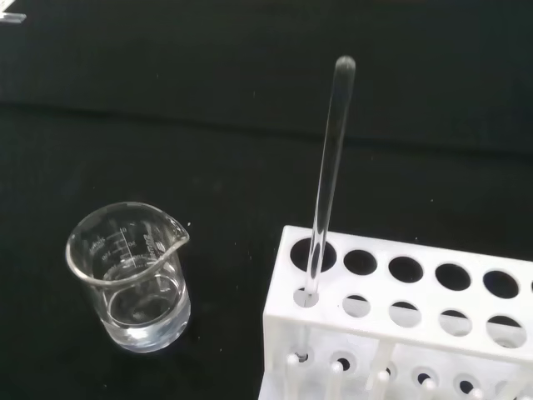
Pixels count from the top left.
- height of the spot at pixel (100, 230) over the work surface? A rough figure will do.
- 80 mm.
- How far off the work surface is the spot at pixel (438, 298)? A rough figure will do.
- 89 mm.
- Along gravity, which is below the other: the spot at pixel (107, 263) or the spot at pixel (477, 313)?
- The spot at pixel (107, 263).
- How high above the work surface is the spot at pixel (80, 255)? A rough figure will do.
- 84 mm.
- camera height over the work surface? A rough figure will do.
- 359 mm.
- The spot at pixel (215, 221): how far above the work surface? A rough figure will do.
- 0 mm.
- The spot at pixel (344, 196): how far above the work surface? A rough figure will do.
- 0 mm.
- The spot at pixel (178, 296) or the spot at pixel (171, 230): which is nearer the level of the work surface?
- The spot at pixel (178, 296).
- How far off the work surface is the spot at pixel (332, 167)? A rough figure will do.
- 194 mm.
